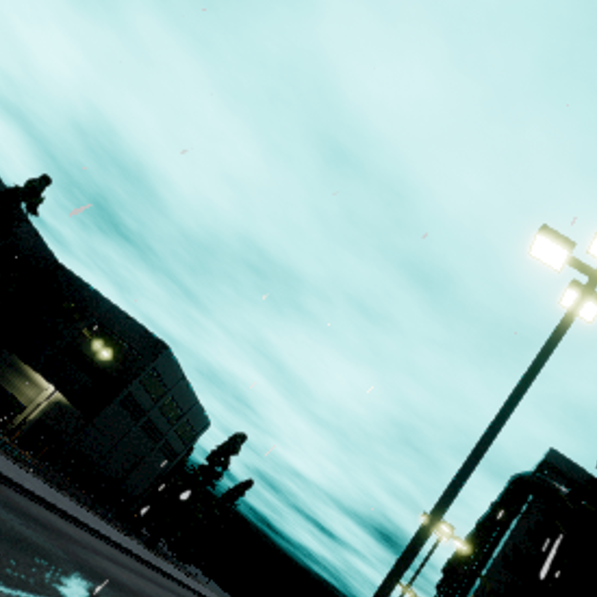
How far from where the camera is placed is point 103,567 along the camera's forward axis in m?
34.7

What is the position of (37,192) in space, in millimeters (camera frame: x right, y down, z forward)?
(-17054, -7438, 51924)

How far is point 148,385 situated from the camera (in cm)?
7649

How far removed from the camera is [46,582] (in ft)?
70.1

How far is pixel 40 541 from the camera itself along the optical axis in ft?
90.4

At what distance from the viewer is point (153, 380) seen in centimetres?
7666

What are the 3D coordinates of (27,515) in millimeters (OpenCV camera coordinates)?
(-10545, 8857, 31425)

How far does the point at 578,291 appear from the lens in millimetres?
11409

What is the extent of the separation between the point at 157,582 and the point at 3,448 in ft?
43.9

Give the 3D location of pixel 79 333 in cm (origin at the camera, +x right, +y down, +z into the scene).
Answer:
(-2083, 338, 7572)

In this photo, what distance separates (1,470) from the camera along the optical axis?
36.7 meters

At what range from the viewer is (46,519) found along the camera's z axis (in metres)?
35.2

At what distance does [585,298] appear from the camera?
10.6 m
